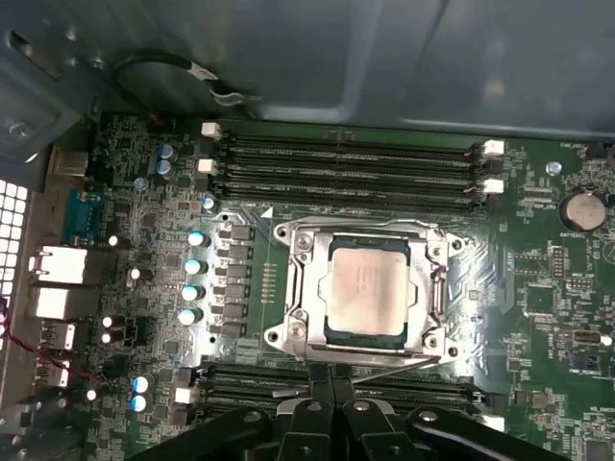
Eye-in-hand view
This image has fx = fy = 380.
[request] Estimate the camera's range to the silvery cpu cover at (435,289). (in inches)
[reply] 7.7 inches
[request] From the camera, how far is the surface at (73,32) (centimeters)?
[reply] 14.8 centimeters
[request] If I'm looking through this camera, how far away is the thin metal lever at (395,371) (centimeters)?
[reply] 19.5 centimeters
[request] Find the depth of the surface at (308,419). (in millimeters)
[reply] 107 millimeters
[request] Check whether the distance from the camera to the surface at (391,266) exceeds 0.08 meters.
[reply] yes
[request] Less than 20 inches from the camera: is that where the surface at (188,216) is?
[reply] yes
